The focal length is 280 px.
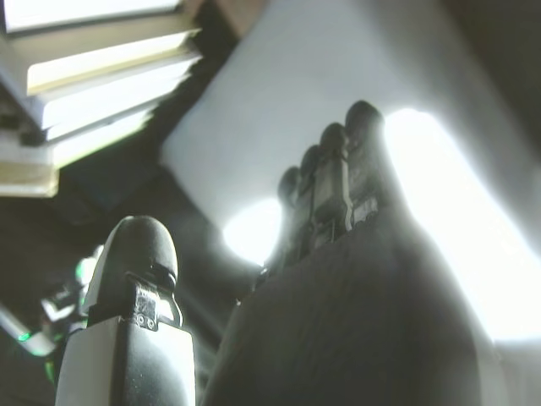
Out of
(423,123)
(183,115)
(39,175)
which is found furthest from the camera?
(183,115)

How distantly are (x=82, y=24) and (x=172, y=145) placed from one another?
1.159ft

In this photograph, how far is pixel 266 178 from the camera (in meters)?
0.467

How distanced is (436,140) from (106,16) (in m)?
0.370

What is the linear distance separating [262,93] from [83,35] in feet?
0.759

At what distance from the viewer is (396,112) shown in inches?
13.42

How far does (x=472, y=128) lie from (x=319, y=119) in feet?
0.666

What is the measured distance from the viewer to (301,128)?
390mm

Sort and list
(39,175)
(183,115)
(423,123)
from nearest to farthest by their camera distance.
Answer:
(39,175)
(423,123)
(183,115)

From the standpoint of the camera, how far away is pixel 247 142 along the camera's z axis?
1.464 feet

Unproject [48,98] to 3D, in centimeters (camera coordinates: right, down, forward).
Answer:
(-16.8, -8.2, 19.1)

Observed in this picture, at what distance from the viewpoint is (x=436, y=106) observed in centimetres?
34.1

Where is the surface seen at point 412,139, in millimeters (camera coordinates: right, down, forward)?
(160, -100, 362)

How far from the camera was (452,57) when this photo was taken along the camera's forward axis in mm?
332

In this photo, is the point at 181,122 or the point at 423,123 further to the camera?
the point at 181,122

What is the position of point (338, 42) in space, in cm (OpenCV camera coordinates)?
(5.6, -19.7, 31.6)

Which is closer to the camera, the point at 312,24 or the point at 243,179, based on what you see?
the point at 312,24

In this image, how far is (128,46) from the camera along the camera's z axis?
0.214 metres

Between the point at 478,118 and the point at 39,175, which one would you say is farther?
the point at 478,118

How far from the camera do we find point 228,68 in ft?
1.301

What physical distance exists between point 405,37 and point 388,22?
0.025 meters

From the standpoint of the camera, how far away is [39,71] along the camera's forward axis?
0.570 feet

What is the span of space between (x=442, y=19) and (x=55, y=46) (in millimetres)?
380
